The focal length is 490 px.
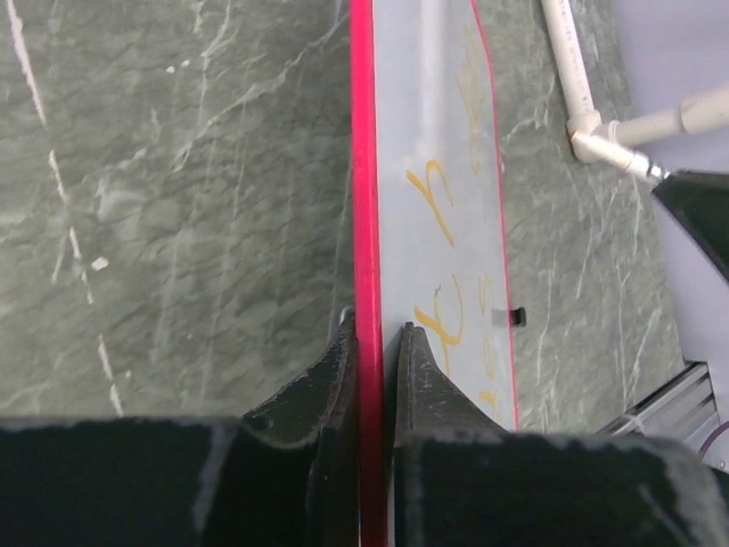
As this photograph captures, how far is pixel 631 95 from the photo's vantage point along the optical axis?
2.030 ft

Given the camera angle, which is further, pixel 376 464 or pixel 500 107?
pixel 500 107

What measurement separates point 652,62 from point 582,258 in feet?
0.994

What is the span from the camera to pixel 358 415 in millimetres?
112

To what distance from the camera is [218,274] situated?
0.304m

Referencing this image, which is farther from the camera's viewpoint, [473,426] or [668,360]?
[668,360]

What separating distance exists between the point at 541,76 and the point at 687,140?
0.784ft

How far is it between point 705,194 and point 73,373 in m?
0.315

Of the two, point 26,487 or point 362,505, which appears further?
point 362,505

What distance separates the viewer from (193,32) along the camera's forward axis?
12.23 inches

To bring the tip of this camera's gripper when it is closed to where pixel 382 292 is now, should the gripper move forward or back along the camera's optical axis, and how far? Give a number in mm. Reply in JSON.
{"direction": "back", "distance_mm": 20}

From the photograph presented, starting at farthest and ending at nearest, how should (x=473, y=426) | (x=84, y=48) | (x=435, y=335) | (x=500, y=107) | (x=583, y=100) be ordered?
1. (x=583, y=100)
2. (x=500, y=107)
3. (x=84, y=48)
4. (x=435, y=335)
5. (x=473, y=426)

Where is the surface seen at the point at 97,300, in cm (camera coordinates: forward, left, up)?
(27.1, 14.0, -1.4)

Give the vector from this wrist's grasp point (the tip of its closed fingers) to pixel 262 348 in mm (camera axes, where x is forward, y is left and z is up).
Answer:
(164, 70, -28)

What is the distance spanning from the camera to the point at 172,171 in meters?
0.296

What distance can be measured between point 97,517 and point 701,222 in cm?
24.3

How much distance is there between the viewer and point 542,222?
465 mm

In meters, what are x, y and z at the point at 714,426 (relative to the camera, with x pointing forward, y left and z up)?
(0.609, -0.467, -0.204)

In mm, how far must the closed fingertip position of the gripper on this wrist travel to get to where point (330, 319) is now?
193

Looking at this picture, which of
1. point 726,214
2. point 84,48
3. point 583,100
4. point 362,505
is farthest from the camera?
point 583,100

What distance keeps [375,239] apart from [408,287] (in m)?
0.025

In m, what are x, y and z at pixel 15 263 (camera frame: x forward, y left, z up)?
(0.255, 0.170, 0.005)

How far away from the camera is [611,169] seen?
53.7cm

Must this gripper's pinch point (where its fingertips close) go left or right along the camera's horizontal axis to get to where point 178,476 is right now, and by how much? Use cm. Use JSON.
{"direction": "left", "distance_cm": 2.0}

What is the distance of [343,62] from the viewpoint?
0.365m

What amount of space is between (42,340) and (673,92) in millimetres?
681

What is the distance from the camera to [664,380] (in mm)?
558
